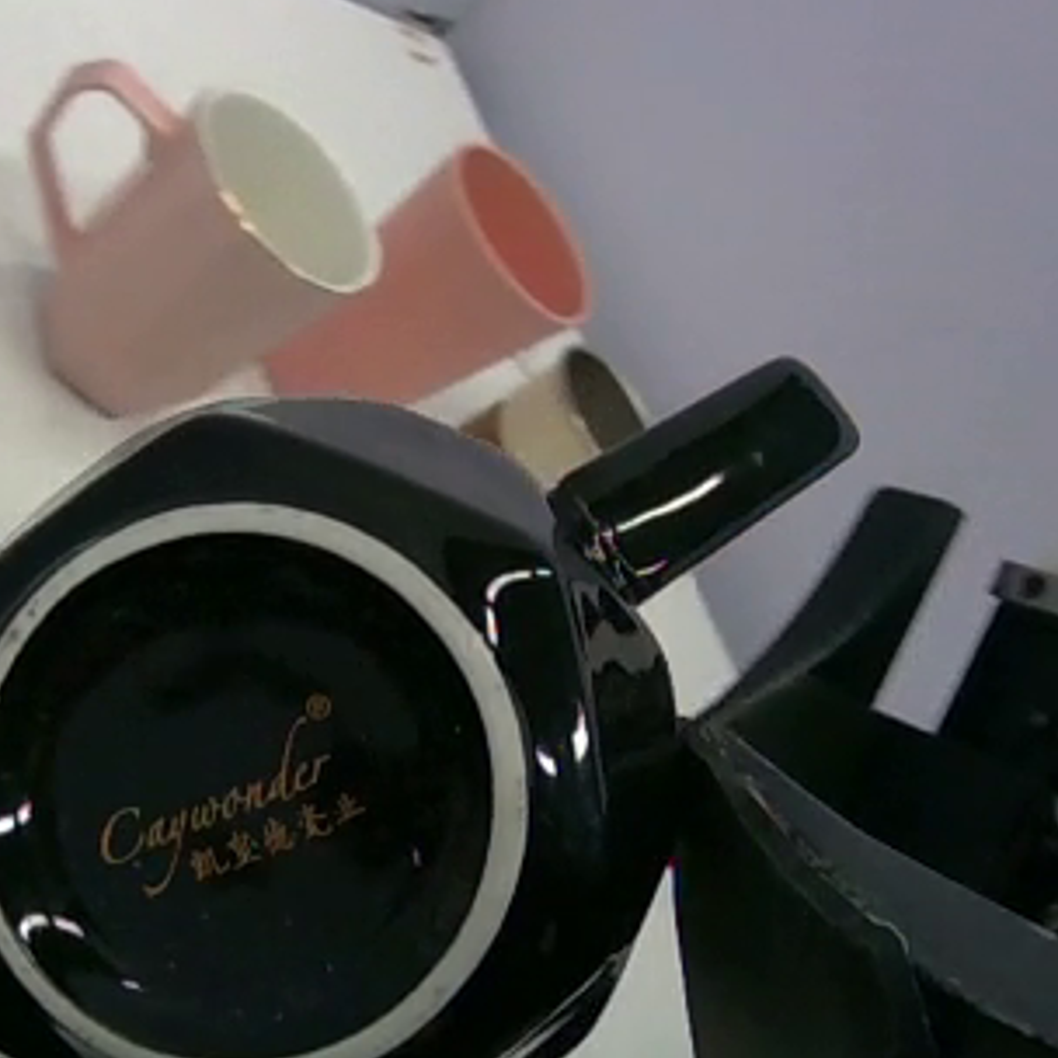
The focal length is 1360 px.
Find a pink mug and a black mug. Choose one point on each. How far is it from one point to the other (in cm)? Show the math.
Pink mug: at (234, 238), depth ~ 43.8 cm
Black mug: at (297, 725), depth ~ 12.4 cm
Offset in the image plane ~ 13.2 cm
Depth offset = 43.8 - 12.4 = 31.4 cm
Total distance = sqrt(offset in the image plane**2 + depth offset**2) = sqrt(13.2**2 + 31.4**2) = 34.1 cm
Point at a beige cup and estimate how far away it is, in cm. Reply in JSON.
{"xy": [575, 412], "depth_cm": 63.9}
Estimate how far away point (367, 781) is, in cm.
12.2
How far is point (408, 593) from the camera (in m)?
0.119
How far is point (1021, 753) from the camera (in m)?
0.295
